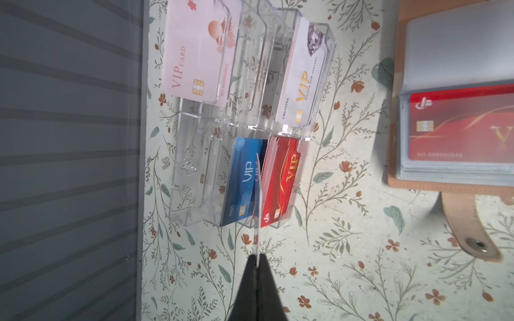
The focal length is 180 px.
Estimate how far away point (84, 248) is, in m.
0.330
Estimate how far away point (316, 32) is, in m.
0.167
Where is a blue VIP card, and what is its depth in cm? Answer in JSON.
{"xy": [238, 209], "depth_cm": 19.4}
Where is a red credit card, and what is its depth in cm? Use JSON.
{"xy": [461, 122], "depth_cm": 13.9}
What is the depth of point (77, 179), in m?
0.299
